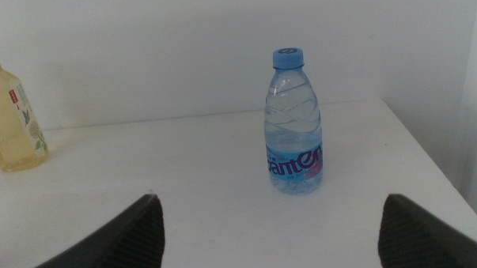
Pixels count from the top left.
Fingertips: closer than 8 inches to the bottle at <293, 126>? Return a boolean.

False

